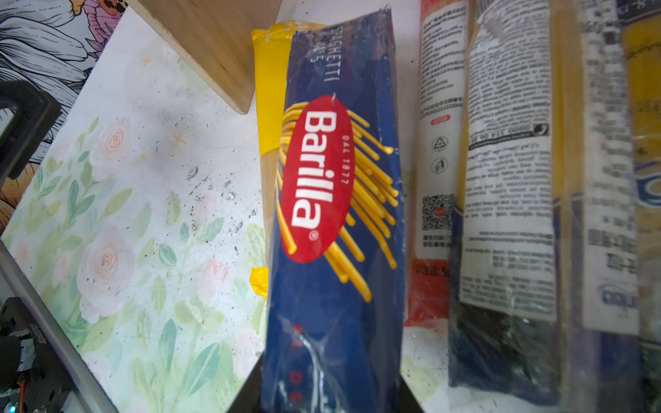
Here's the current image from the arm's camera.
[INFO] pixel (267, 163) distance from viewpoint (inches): 8
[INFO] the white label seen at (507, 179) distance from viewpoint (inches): 5
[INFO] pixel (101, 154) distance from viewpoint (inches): 14
